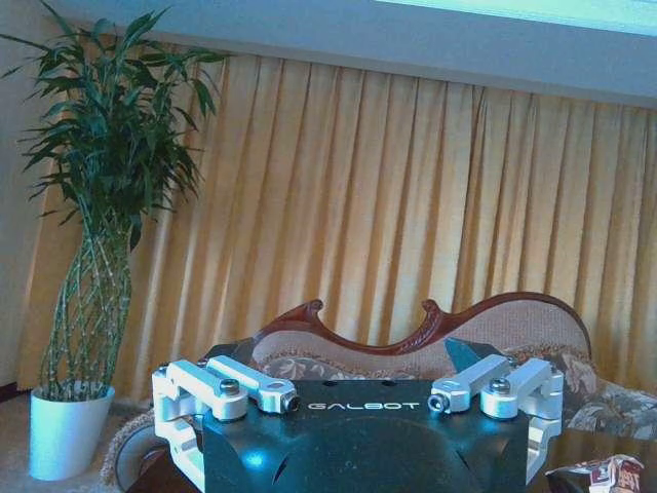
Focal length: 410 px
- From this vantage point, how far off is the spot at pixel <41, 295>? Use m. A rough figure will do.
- about 2.5m
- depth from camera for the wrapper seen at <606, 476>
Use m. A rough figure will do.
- about 0.5m
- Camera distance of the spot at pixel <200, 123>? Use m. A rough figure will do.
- about 2.6m
